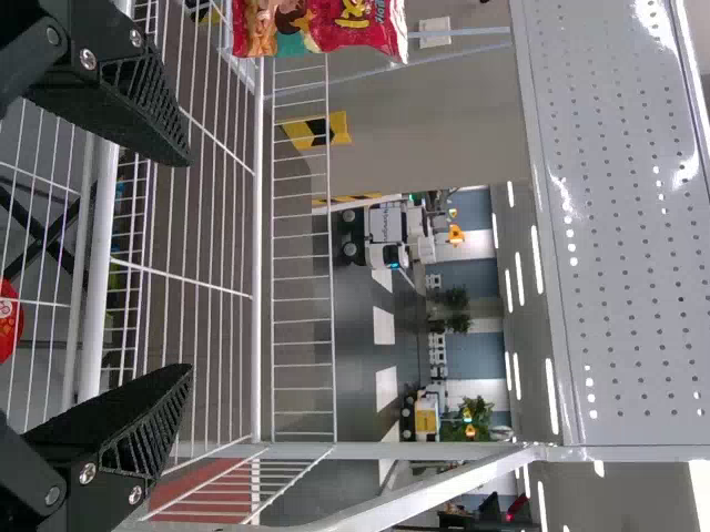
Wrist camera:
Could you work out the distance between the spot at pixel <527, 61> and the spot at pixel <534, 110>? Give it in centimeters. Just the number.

6.6

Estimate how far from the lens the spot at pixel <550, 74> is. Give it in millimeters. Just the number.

526

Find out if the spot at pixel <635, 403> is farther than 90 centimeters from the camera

no

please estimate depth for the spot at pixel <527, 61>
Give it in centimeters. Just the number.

53.5

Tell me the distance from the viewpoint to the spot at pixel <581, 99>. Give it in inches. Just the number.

20.2

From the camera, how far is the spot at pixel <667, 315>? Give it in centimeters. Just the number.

45.4

